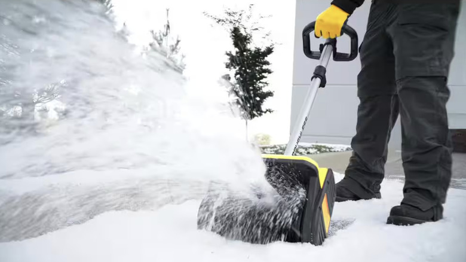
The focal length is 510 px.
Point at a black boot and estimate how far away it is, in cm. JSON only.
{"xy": [414, 215], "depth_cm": 208.2}
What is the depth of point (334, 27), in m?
2.291
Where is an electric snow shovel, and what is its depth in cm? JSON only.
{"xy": [285, 178], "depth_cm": 184.6}
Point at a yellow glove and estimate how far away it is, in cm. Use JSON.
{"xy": [330, 22], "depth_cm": 228.8}
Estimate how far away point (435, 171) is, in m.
2.151
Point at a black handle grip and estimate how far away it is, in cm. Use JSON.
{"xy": [335, 53], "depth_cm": 247.0}
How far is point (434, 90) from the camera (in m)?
2.134
